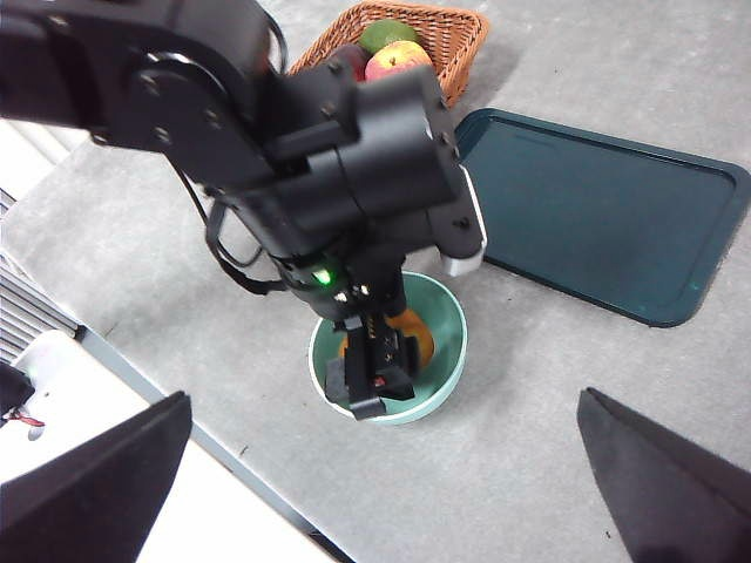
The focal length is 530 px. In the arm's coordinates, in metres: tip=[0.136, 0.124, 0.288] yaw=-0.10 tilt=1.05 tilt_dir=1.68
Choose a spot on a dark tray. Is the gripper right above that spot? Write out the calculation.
Dark tray: at (599, 212)
Where the gripper would land: below the picture
Error right in the picture ≈ 0.103 m
Error up in the picture ≈ 0.268 m
Picture right, in the arm's axes = (cos(yaw), sin(yaw)) = (cos(-0.10), sin(-0.10)) = (0.995, -0.100)
Picture up, in the arm's axes = (-sin(yaw), cos(yaw)) = (0.100, 0.995)
Move = error right · picture right + error up · picture up = 0.103 · (0.995, -0.100) + 0.268 · (0.100, 0.995) = (0.129, 0.256) m
Target = tip + move = (0.136, 0.124) + (0.129, 0.256) = (0.265, 0.380) m
Distance to move = √(0.129² + 0.256²) = 0.287 m
Lined up (within 0.02 m)? 0.287 ≥ 0.02, so no
